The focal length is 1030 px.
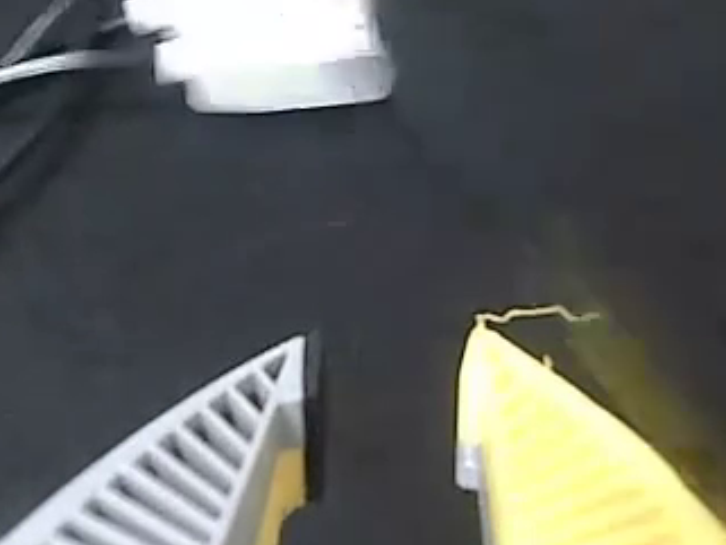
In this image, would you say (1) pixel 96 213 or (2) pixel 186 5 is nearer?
(1) pixel 96 213

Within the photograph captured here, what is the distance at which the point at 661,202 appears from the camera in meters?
0.266

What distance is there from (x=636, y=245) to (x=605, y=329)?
0.027 meters

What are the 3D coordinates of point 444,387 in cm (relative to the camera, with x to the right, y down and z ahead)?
(1.8, 2.6, 23.6)

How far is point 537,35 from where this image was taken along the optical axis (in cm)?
29.5

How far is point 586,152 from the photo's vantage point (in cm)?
27.4

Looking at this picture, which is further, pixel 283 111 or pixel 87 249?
pixel 283 111

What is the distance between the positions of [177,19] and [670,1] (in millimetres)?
147

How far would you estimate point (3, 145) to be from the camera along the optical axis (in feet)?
0.869

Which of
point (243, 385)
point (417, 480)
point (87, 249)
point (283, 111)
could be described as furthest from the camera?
point (283, 111)

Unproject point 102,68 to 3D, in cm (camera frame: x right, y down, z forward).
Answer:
(-7.2, -5.6, 28.0)

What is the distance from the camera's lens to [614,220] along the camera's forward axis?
26.3 cm

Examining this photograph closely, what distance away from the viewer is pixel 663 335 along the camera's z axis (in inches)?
9.70

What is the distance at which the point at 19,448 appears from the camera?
0.733 ft

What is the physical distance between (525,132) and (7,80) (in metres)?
0.139

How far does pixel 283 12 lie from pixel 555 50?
7.9 cm

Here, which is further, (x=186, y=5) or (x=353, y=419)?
(x=186, y=5)

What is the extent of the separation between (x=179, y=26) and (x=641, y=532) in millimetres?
218

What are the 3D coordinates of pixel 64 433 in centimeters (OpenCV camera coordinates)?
(-6.4, 3.4, 22.6)

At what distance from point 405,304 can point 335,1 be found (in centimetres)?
8.7

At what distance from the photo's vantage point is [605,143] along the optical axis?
0.903ft

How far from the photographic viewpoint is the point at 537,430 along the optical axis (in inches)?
4.38

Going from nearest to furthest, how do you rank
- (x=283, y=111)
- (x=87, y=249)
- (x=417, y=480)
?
1. (x=417, y=480)
2. (x=87, y=249)
3. (x=283, y=111)
